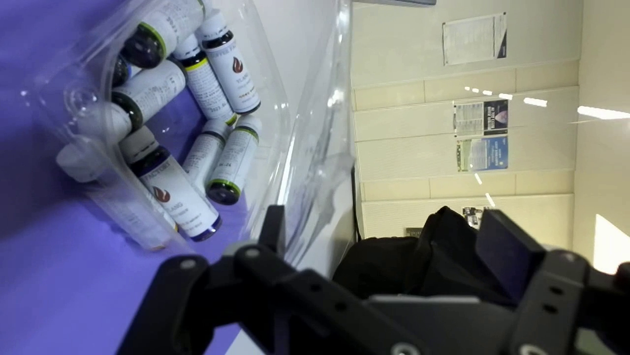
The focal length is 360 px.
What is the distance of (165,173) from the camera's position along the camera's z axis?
214 mm

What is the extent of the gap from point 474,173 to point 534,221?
1069 mm

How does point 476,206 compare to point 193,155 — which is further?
point 476,206

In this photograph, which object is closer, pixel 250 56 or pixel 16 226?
pixel 16 226

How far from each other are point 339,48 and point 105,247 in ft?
2.499

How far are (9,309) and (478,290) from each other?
1.932 feet

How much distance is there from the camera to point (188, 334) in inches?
3.39

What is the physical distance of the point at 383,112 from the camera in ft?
14.812

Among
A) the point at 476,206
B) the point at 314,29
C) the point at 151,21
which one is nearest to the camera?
the point at 151,21

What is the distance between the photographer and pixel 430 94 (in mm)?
4353

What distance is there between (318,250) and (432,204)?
4302mm

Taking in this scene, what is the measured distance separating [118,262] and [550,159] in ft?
16.754

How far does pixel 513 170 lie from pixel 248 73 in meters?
4.959

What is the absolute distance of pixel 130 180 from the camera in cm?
19.6

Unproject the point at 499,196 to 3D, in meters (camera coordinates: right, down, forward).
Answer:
(2.362, 0.218, 4.673)

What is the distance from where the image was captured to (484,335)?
0.279 feet

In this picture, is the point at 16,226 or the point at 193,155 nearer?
the point at 16,226

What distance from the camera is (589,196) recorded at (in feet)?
13.654

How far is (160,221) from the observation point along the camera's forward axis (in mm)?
214

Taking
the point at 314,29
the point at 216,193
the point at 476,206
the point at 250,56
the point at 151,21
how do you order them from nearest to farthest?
the point at 151,21, the point at 216,193, the point at 250,56, the point at 314,29, the point at 476,206

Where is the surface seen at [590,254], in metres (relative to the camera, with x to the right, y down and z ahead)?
(3.257, 0.886, 4.303)

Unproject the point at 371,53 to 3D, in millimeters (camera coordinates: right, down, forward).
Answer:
(654, -1515, 4359)

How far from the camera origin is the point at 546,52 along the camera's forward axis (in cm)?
409.6
